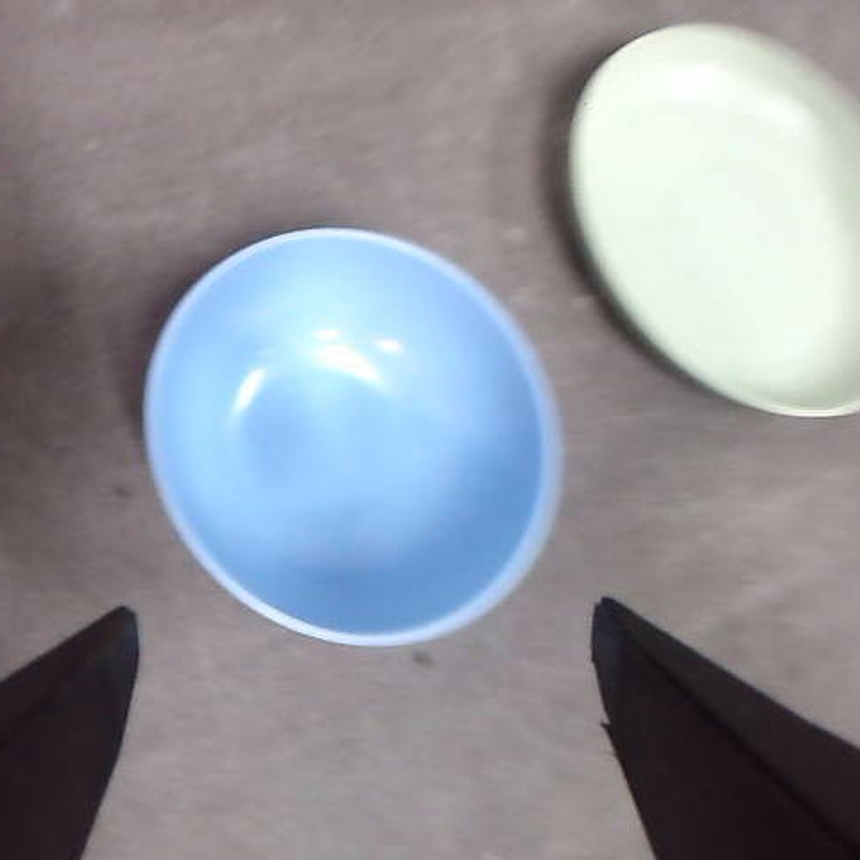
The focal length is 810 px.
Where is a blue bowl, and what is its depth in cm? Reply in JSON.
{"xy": [352, 434], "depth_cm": 30.5}
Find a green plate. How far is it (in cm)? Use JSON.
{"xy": [746, 206], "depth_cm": 40.4}
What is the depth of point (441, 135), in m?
0.365
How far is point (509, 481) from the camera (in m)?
0.287
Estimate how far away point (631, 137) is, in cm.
39.1
